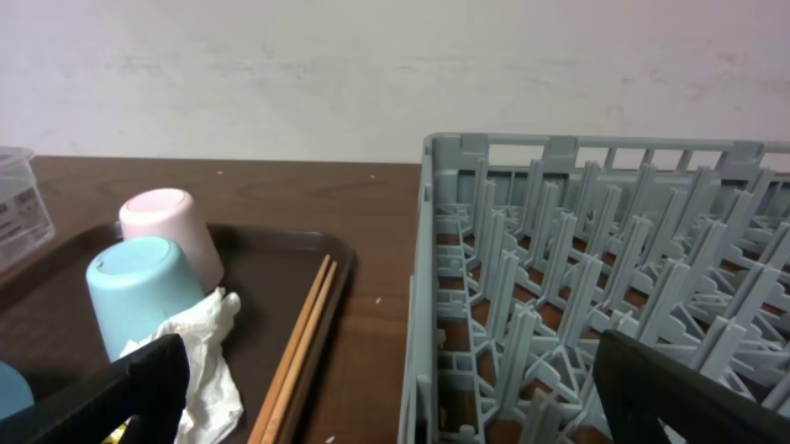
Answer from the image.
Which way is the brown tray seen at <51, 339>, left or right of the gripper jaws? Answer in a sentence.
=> Aligning the TCP with the brown tray seen at <51, 339> requires a shift to the left.
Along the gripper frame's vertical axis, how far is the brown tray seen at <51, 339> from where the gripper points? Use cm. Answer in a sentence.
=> The up/down move of the end effector in its own frame that lines it up with the brown tray seen at <51, 339> is 14.2 cm down.
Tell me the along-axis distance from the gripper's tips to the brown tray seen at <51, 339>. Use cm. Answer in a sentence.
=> The axial distance from the jaws to the brown tray seen at <51, 339> is 16.9 cm.
